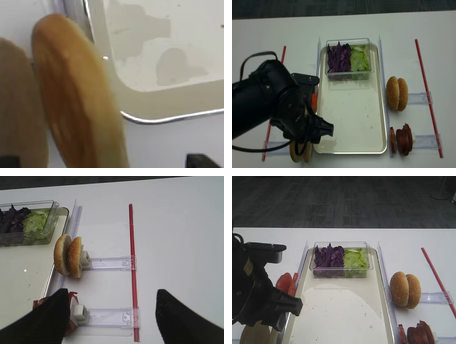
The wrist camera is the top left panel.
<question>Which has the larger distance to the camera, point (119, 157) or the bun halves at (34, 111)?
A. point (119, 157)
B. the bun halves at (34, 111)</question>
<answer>B.</answer>
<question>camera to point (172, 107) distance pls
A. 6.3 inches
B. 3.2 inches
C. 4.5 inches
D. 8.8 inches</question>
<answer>D.</answer>
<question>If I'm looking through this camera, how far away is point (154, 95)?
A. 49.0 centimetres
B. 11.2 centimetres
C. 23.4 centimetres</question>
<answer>C.</answer>
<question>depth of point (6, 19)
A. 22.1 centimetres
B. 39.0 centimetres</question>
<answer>A.</answer>
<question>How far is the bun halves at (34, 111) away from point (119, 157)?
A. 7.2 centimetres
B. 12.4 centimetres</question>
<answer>A.</answer>
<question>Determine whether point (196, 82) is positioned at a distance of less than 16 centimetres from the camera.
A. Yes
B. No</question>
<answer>B.</answer>
